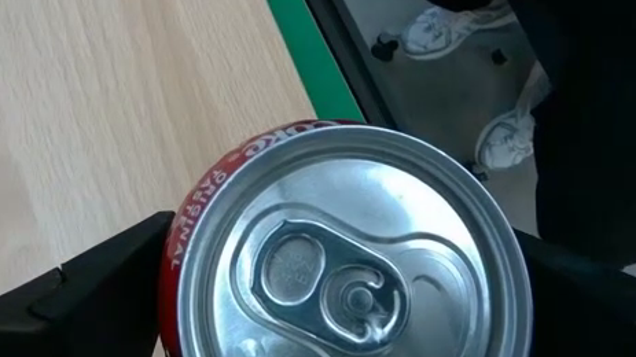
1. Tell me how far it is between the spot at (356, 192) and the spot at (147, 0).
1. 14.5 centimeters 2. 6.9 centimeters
1
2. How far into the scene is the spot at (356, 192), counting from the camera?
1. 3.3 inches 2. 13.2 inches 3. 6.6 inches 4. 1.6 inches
1
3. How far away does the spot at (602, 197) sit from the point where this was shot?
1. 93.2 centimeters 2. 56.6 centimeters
2
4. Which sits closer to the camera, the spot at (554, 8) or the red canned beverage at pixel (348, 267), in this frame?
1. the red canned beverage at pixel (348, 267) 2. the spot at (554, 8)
1
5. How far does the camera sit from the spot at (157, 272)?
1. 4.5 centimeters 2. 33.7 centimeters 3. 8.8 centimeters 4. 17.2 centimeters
3
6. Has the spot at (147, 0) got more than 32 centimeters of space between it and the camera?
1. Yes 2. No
2
